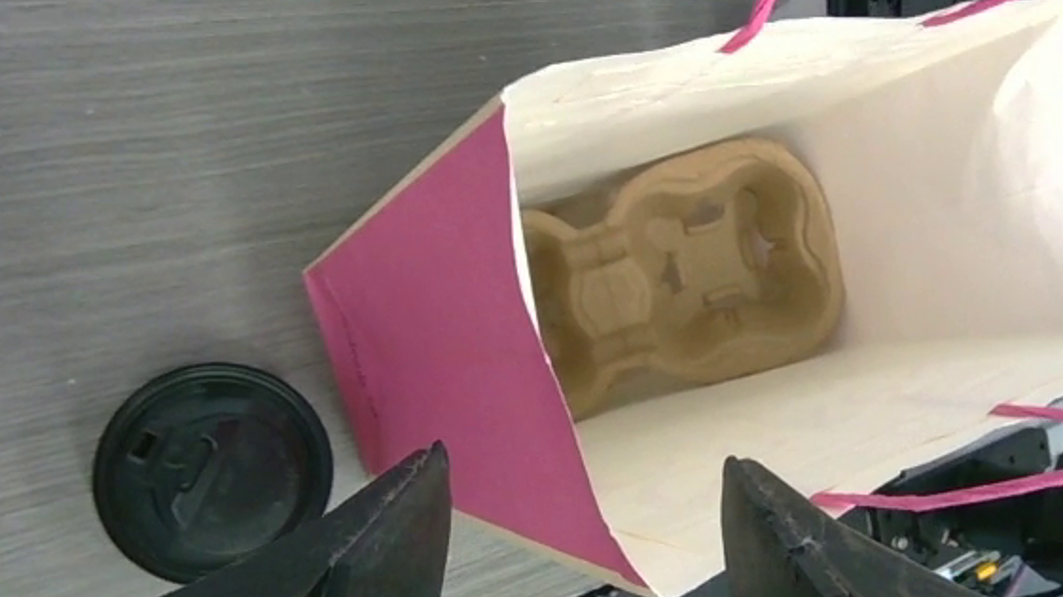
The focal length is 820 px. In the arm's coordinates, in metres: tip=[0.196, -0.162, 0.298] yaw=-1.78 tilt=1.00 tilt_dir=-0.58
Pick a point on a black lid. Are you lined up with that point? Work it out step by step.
Black lid: pixel (215, 459)
Where the gripper would land if lowered vertically: (320, 423)
Error right in the picture ≈ -0.043 m
Error up in the picture ≈ -0.015 m
Picture right, in the arm's axes = (cos(yaw), sin(yaw)) = (cos(-1.78), sin(-1.78)) = (-0.208, -0.978)
Picture up, in the arm's axes = (-sin(yaw), cos(yaw)) = (0.978, -0.208)
Move = error right × picture right + error up × picture up = -0.043 × (-0.208, -0.978) + (-0.015) × (0.978, -0.208) = (-0.006, 0.045) m
Target = tip + move = (0.196, -0.162) + (-0.006, 0.045) = (0.190, -0.117) m
Distance to move = √((-0.006)² + 0.045²) = 0.045 m
Lined up (within 0.02 m)? 0.045 ≥ 0.02, so no
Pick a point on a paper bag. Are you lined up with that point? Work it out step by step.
Paper bag: pixel (950, 124)
Where the gripper would land if lowered vertically: (320, 423)
Error right in the picture ≈ 0.200 m
Error up in the picture ≈ 0.117 m
Picture right, in the arm's axes = (cos(yaw), sin(yaw)) = (cos(-1.78), sin(-1.78)) = (-0.208, -0.978)
Picture up, in the arm's axes = (-sin(yaw), cos(yaw)) = (0.978, -0.208)
Move = error right × picture right + error up × picture up = 0.200 × (-0.208, -0.978) + 0.117 × (0.978, -0.208) = (0.073, -0.220) m
Target = tip + move = (0.196, -0.162) + (0.073, -0.220) = (0.269, -0.382) m
Distance to move = √(0.073² + (-0.220)²) = 0.232 m
Lined up (within 0.02 m)? 0.232 ≥ 0.02, so no
